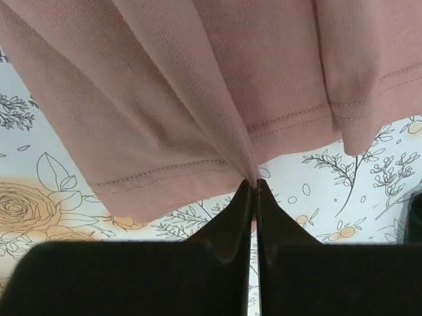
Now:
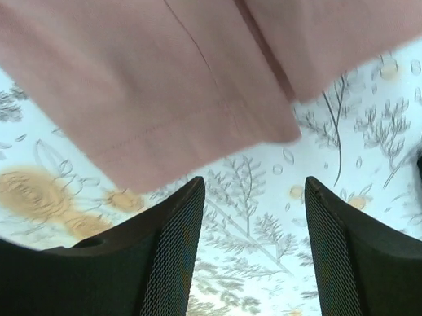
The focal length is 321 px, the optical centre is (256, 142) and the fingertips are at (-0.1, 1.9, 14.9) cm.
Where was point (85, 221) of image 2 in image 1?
[73, 237]
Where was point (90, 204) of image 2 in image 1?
[85, 220]
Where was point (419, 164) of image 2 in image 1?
[413, 205]
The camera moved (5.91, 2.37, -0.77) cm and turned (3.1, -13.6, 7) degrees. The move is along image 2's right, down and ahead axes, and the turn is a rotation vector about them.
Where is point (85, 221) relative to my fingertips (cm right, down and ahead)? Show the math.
In image 1: (73, 237)
Lens distortion: small
With the camera's turn undone = (73, 237) rotated by (-3.1, 13.6, -7) degrees = (173, 262)
Shift in x = 173 - 85 = 88 px
Pixels from centre = 173 - 256 = -83 px
Depth = (focal length * move right - pixels from centre * move ahead) / shift = (321 * 5.91 - (-83) * (-0.77)) / 88 = (1897.11 - 63.91) / 88 = 1833.2 / 88 = 20.8 cm
Right of the camera ~ -11.2 cm
Down from the camera ~ 5.3 cm
From the fingertips = (right, down, depth) - fingertips = (-11.2, 5.3, 20.8) - (-0.1, 1.9, 14.9) = (-11.1, 3.4, 5.9) cm
Between the fingers? no
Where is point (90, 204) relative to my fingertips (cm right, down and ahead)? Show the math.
In image 1: (85, 220)
Lens distortion: small
With the camera's turn undone = (85, 220) rotated by (-3.1, 13.6, -7) degrees = (182, 246)
Shift in x = 182 - 90 = 92 px
Pixels from centre = 182 - 256 = -74 px
Depth = (focal length * move right - pixels from centre * move ahead) / shift = (321 * 5.91 - (-74) * (-0.77)) / 92 = (1897.11 - 56.98) / 92 = 1840.13 / 92 = 20.0 cm
Right of the camera ~ -10.5 cm
Down from the camera ~ 4.0 cm
From the fingertips = (right, down, depth) - fingertips = (-10.5, 4.0, 20.0) - (-0.1, 1.9, 14.9) = (-10.4, 2.1, 5.1) cm
Between the fingers? no
